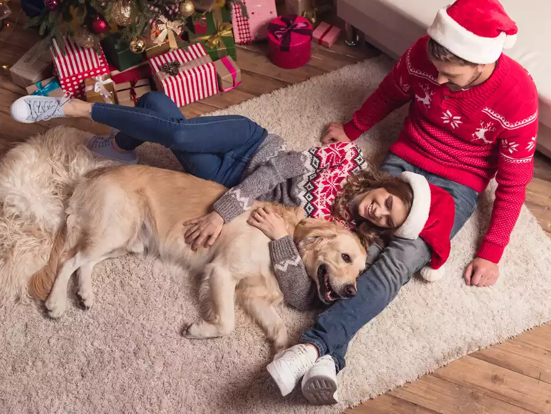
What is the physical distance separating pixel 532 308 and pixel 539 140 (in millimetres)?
921

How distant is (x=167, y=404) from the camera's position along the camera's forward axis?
2075 millimetres

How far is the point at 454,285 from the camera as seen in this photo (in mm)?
2395

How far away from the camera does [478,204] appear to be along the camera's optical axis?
2639 millimetres

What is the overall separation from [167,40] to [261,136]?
0.96 metres

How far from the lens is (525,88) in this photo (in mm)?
2135

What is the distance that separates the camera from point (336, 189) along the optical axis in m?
2.25

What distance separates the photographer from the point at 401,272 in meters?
2.19

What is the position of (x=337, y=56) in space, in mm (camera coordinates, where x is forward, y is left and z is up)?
(3301, -409, 990)

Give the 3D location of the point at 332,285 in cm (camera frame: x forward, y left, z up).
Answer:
(203, -23, -32)

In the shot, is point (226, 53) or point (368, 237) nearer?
point (368, 237)

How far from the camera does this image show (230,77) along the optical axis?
3.00 metres

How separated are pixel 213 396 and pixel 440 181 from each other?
1446 mm

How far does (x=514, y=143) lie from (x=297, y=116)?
1.22 meters

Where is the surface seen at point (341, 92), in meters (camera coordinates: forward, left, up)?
(3.08, -0.41, 0.70)

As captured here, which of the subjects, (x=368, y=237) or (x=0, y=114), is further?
(x=0, y=114)

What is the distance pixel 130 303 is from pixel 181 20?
155cm

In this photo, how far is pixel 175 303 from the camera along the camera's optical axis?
2306mm

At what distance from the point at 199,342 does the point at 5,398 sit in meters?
0.80

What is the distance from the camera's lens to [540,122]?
8.25 feet
